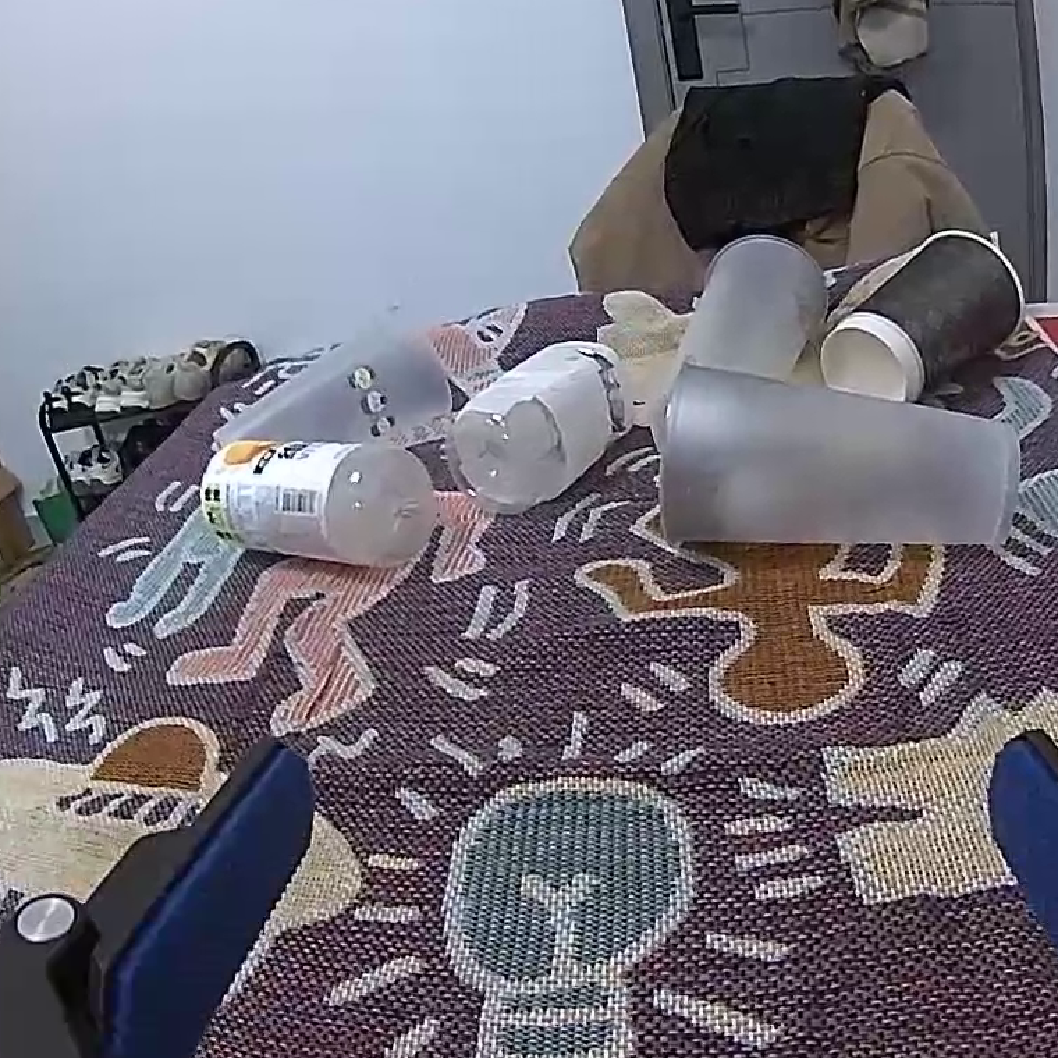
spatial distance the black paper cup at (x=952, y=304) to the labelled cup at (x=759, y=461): 8.5in
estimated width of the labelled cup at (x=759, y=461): 2.6in
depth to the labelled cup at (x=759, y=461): 14.1in
